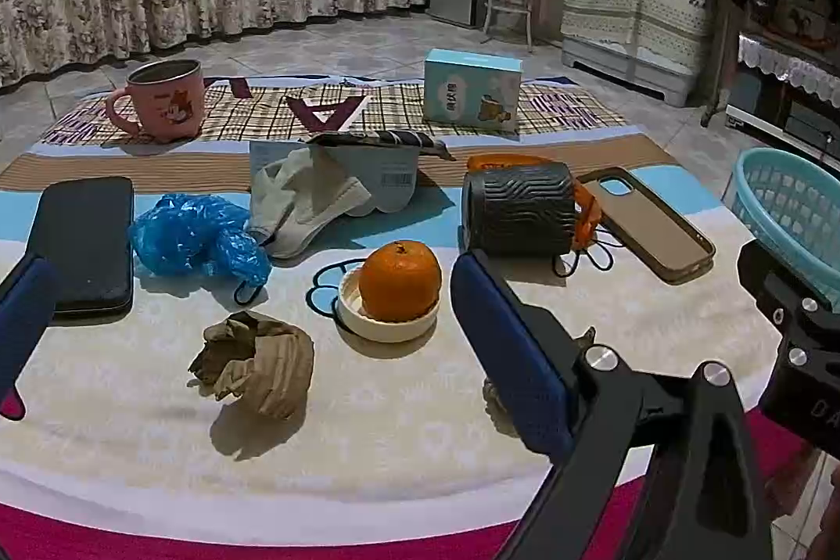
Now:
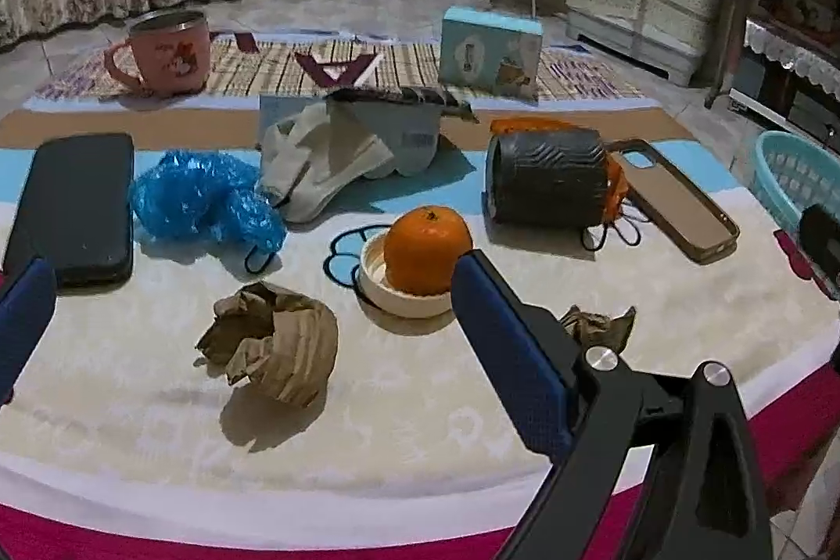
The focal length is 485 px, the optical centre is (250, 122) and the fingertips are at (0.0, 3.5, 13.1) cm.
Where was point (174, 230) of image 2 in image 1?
[170, 266]
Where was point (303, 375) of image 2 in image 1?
[281, 391]
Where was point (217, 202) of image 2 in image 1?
[209, 241]
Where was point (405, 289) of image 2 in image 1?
[380, 317]
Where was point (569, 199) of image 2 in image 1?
[540, 229]
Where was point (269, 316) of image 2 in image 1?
[252, 341]
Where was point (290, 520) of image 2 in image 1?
[274, 520]
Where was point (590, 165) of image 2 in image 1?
[557, 197]
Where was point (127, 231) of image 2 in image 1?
[127, 267]
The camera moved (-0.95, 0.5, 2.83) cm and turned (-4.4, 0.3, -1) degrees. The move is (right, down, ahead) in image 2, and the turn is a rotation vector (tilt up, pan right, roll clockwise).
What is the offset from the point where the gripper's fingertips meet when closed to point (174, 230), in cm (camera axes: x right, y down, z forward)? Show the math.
In image 1: (170, 266)
Lens distortion: small
Without the rotation = (170, 266) rotated by (4.4, -0.3, 1) degrees = (167, 225)
Shift in x = 167 - 174 = -7 px, too small to triangulate
Estimated depth ~ 27.8 cm
Right of the camera = (x - centre x) * depth / focal length = (174 - 250) * 27.8 / 485 = -4.4 cm
Down from the camera = (y - centre y) * depth / focal length = (230 - 122) * 27.8 / 485 = 6.2 cm
Offset = (right, down, depth) - fingertips = (-4.4, 6.2, 27.8) - (0.0, 3.5, 13.1) = (-4.4, 2.7, 14.7) cm
Between the fingers? no
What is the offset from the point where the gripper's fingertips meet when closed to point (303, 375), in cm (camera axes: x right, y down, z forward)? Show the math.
In image 1: (281, 391)
Lens distortion: too large to triangulate
Estimated depth ~ 17.1 cm
Right of the camera ~ 2.1 cm
Down from the camera ~ 10.0 cm
Offset = (right, down, depth) - fingertips = (2.1, 10.0, 17.1) - (0.0, 3.5, 13.1) = (2.1, 6.5, 4.0) cm
Between the fingers? no
